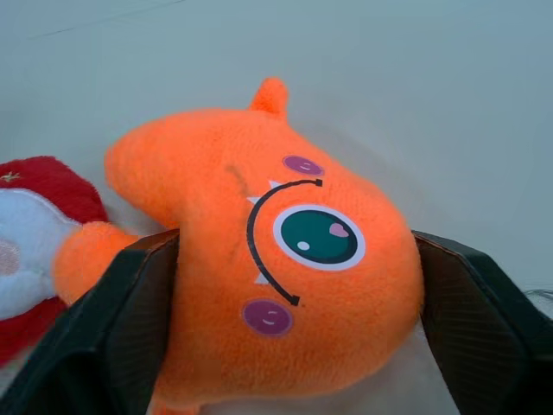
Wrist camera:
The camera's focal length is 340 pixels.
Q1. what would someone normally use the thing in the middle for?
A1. it's normally for playing with or cuddling.

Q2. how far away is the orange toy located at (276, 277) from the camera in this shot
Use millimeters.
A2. 74 millimetres

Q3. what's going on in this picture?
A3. a dark two-fingered gripper is around an orange one-eyed plush toy on a pale surface, with a red and white item partly visible at the left.

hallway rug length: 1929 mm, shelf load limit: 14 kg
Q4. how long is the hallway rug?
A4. the hallway rug is 1929 mm long.

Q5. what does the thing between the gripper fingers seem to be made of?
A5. soft, fuzzy plush fabric

